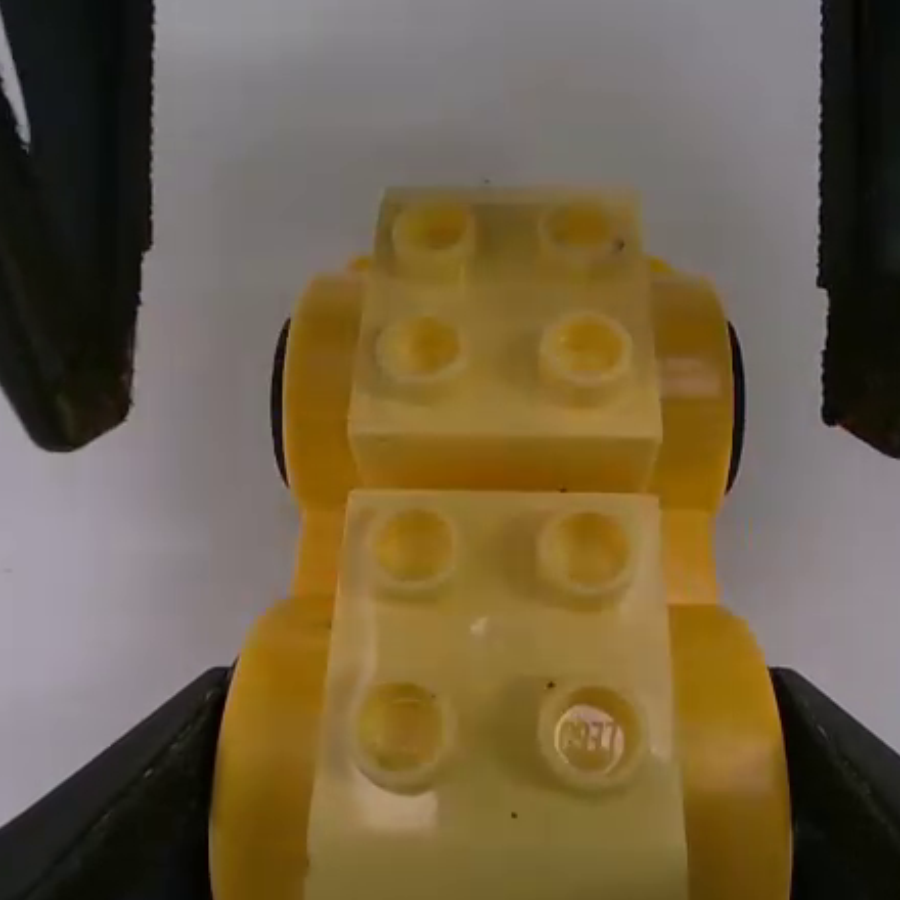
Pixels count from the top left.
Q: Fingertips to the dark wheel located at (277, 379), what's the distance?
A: 4.9 cm.
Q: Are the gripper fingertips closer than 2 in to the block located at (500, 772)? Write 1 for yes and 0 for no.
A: 1
